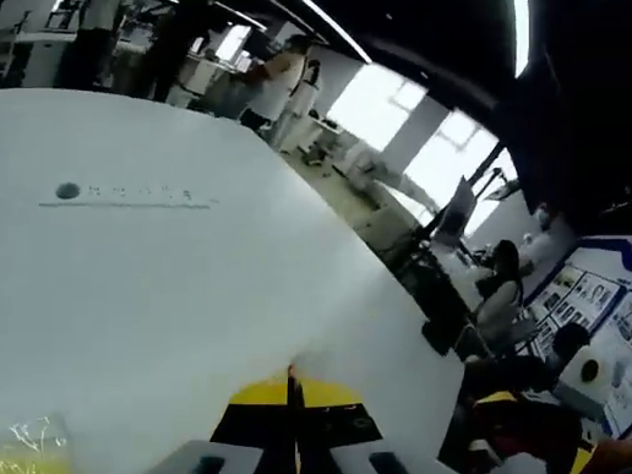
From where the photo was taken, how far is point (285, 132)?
11.557 ft

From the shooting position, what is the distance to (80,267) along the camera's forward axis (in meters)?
0.193

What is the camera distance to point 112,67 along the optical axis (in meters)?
1.712

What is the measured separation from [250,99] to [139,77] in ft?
4.027

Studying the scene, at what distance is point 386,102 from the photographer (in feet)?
15.531

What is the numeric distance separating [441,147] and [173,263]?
5.028m

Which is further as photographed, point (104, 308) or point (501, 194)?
point (501, 194)

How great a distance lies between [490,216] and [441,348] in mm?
4315

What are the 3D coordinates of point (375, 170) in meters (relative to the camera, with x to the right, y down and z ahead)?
(1.131, -1.253, 4.722)

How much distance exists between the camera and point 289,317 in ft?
1.137

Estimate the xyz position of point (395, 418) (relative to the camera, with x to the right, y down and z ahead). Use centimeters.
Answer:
(12.3, 26.0, 29.9)

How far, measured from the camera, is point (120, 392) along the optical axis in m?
0.141

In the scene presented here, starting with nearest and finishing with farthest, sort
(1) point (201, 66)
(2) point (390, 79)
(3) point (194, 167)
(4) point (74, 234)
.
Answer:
(4) point (74, 234)
(3) point (194, 167)
(1) point (201, 66)
(2) point (390, 79)

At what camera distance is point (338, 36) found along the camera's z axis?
4.483 m

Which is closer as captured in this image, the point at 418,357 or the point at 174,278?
the point at 174,278

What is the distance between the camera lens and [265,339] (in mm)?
292

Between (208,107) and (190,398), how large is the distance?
2271 mm

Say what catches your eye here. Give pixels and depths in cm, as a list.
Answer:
- white table (141, 293): 23.0 cm
